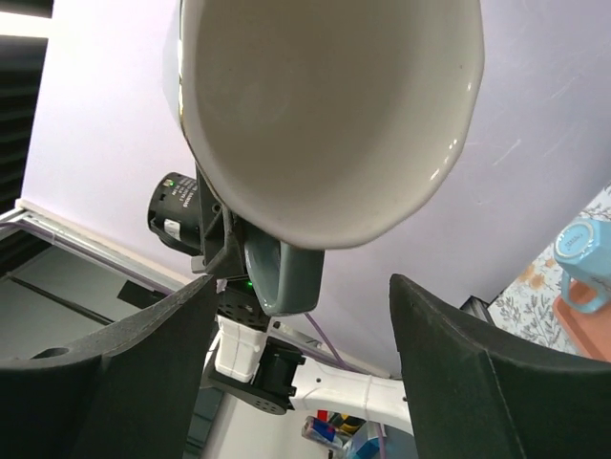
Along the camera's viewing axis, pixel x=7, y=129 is 93.6 inches out.
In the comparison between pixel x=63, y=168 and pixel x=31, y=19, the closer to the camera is pixel x=63, y=168.
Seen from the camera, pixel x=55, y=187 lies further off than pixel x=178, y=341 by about 26.5 inches.
